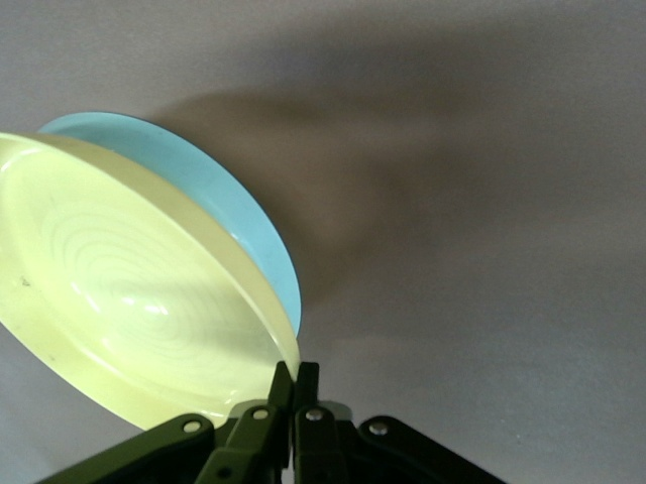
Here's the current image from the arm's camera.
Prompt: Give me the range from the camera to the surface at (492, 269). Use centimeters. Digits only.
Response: 16.2

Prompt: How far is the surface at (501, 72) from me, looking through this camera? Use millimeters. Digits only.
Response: 126

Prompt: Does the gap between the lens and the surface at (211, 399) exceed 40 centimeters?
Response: No.

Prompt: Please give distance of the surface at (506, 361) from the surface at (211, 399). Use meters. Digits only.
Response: 0.148

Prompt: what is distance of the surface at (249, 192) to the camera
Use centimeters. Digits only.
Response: 18.2

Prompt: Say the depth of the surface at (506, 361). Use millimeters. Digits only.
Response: 183

